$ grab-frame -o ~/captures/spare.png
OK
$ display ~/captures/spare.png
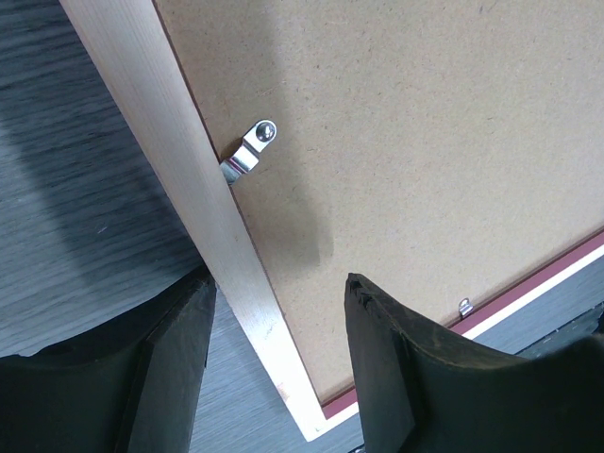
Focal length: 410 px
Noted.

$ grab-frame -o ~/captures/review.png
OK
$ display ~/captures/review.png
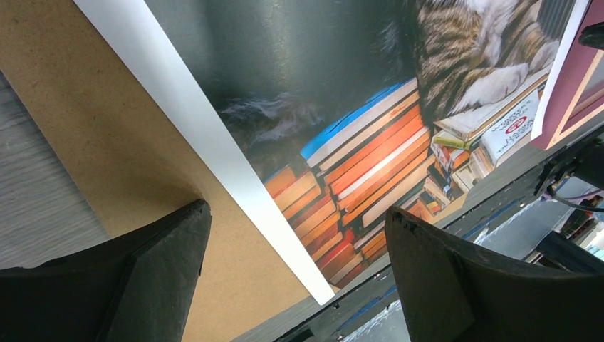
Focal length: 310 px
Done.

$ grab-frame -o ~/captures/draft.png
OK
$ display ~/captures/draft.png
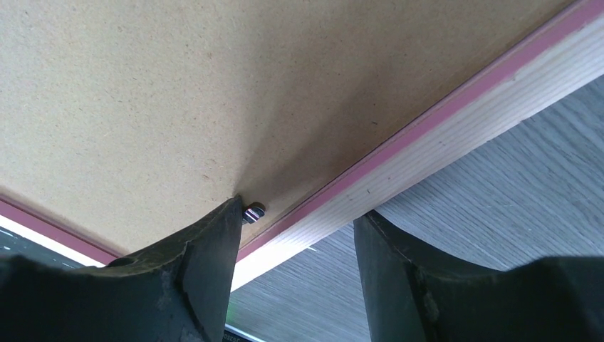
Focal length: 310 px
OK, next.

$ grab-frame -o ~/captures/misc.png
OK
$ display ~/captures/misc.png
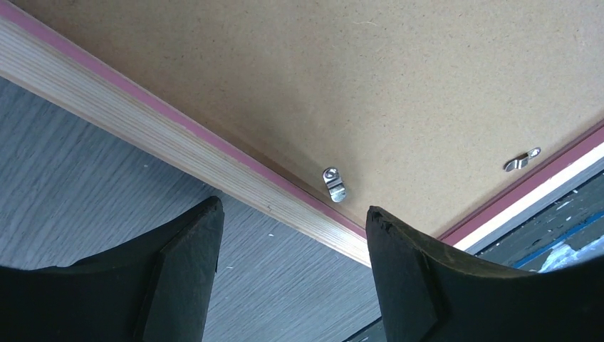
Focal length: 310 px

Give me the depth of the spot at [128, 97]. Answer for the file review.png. Around 0.111 m.
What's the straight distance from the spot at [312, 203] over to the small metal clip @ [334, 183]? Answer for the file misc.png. The distance is about 0.016 m.
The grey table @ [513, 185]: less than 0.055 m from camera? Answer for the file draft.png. no
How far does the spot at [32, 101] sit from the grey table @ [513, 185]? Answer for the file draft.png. Around 0.216 m, point to point.
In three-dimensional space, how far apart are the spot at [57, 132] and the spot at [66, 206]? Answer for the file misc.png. Close to 0.037 m.
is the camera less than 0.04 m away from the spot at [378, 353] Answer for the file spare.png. no
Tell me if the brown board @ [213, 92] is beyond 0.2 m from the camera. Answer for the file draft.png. no
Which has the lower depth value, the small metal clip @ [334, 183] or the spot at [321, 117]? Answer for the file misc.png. It's the spot at [321, 117].
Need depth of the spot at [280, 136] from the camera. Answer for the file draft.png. About 0.129 m.
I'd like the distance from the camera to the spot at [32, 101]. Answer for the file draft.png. 0.139 m, roughly.
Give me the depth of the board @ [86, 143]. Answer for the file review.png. Around 0.111 m.
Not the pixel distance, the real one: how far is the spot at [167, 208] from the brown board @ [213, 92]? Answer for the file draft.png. My estimate is 0.085 m.
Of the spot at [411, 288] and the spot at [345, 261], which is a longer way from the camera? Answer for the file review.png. The spot at [345, 261], by depth.
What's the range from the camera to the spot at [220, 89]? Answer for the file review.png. Its depth is about 0.126 m.
